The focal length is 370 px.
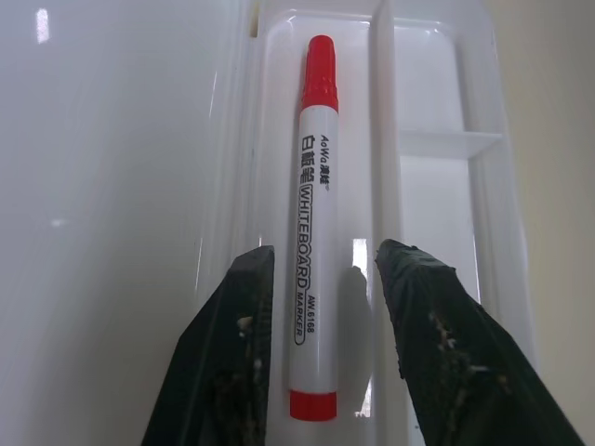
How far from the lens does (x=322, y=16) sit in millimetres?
152

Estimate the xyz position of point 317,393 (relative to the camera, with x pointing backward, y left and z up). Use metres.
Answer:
(-0.104, -0.005, -0.048)

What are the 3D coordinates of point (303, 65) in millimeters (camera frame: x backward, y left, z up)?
(-145, -2, 63)

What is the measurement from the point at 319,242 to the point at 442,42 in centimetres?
10.6

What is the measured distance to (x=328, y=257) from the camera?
11.4 cm

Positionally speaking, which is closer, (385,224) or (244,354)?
(244,354)

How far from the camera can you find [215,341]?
6.4cm

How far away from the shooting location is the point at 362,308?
0.121m

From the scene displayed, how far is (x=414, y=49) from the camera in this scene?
0.492ft

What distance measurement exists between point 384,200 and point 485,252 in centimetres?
3.9

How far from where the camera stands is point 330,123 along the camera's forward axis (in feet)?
0.413

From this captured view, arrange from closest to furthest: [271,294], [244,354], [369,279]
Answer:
[244,354], [271,294], [369,279]

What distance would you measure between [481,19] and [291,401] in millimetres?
161

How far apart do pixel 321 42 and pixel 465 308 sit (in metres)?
0.114

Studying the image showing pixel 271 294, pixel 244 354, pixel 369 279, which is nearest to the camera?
pixel 244 354

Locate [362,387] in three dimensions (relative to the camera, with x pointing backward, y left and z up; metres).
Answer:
(-0.114, -0.020, -0.051)

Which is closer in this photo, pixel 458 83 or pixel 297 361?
pixel 297 361

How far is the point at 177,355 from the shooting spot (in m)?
0.064

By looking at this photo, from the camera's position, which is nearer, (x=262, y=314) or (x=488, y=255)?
(x=262, y=314)

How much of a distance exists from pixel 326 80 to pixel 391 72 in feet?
0.086

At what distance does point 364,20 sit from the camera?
0.153m

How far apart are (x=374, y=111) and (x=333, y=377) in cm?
9.7

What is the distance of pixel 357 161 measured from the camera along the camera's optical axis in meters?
0.136
